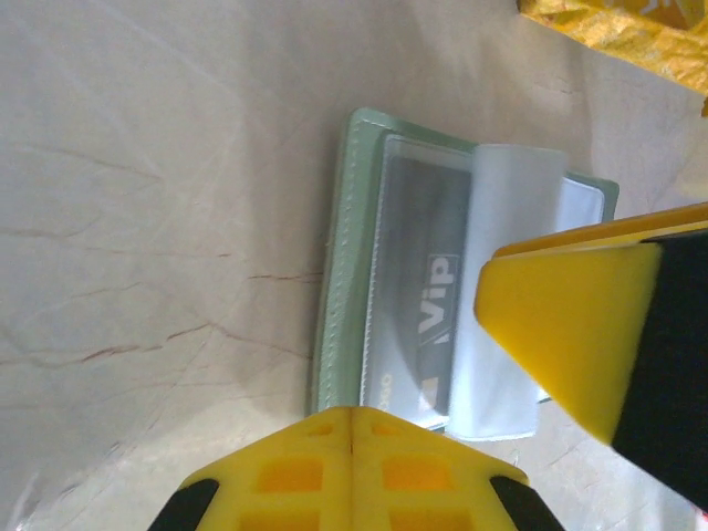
The crinkly orange-yellow packet at pixel (631, 22) is more remote from the camera than point (82, 69) by 0.063 meters.
Point (114, 466) is more remote from the camera than point (340, 472) by 0.034 meters.
Point (264, 383) is more remote from the camera than point (689, 270) by 0.055 meters.
Point (427, 305) is more remote from the camera than point (229, 320) by 0.028 meters.
The vector from point (264, 383) to the crinkly orange-yellow packet at pixel (631, 22) has a length of 0.170 meters.
